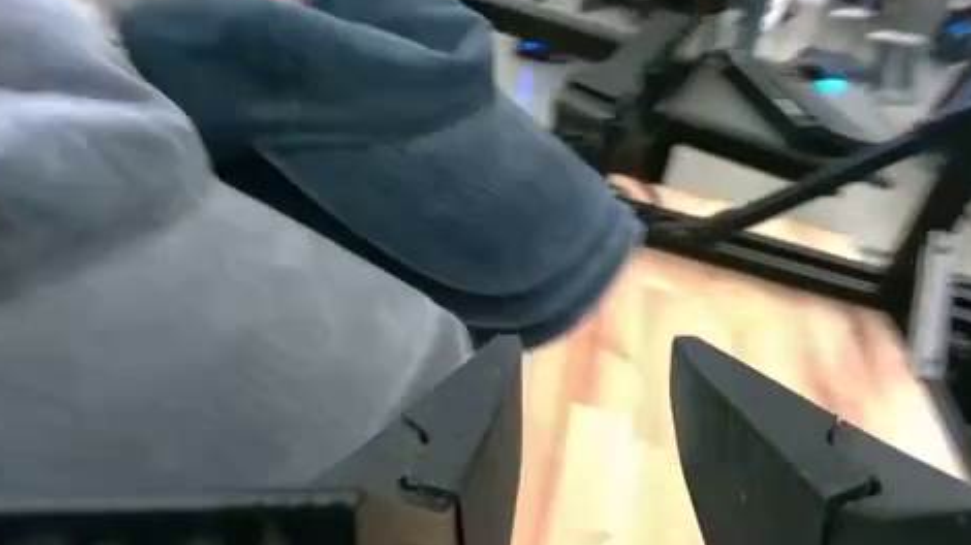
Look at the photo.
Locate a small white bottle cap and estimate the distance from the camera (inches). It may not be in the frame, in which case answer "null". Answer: null
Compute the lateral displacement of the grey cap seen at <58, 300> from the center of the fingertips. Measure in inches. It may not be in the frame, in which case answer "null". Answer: 4.7 left
